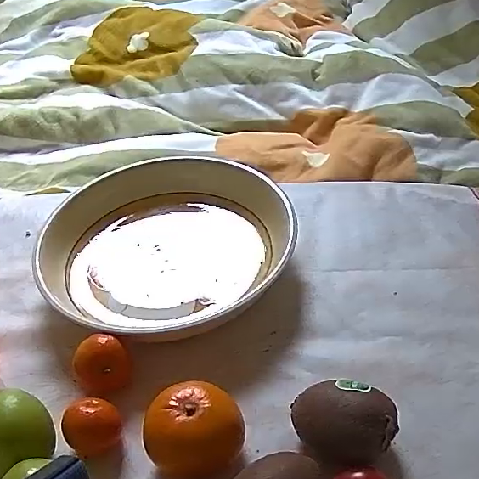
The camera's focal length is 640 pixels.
Question: From this photo, how wide is the brown kiwi at x=346, y=420? Use meters.
Answer: 0.061

Question: Pick the nearer of the white cloth at x=388, y=294 and the brown kiwi at x=346, y=420.
Answer: brown kiwi

Question: Using depth, how far is the white cloth at x=388, y=294 from the brown kiwi at x=346, y=420? Use meters.
Answer: 0.141

